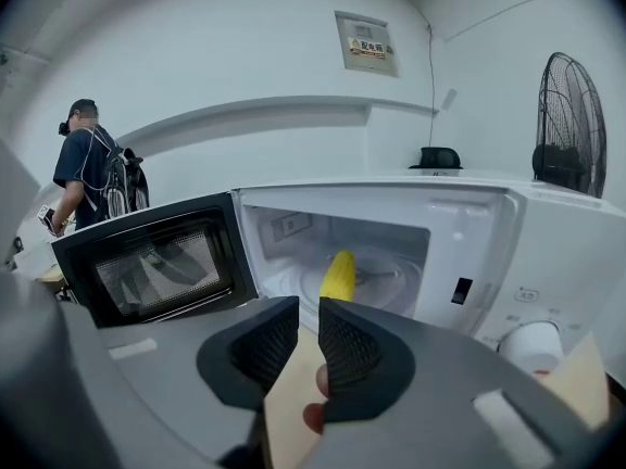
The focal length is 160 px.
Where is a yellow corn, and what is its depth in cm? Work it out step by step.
Position in the image: (338, 276)
Edges: (326, 273), (356, 276)
Size in pixels = √((356 - 326)² + (276 - 273)²) = 30 px
True size ≈ 5.2 cm
Distance from the camera = focal length × true size / size in pixels = 160 × 5.2 / 30 = 27.7 cm
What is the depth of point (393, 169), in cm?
113.7
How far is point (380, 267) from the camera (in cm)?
34.1
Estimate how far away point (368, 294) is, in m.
0.274
